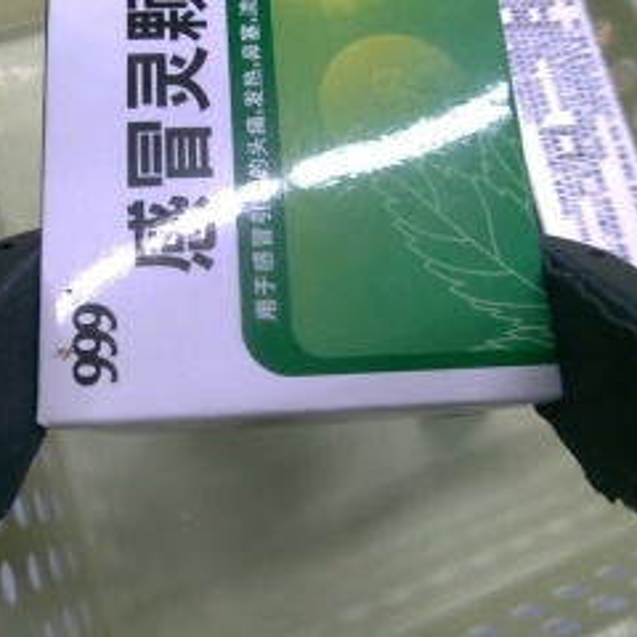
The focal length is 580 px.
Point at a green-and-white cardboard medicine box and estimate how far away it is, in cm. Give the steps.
Location: (293, 266)
Endpoints: (46, 212), (534, 212)
Apparent size = 534 - 46 = 488 px
Actual size: about 6.8 cm
Depth = focal length * actual size / apparent size = 580 * 6.8 / 488 = 8.1 cm
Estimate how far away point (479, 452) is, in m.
0.203
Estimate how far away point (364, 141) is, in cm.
8.2
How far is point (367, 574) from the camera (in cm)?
18.9
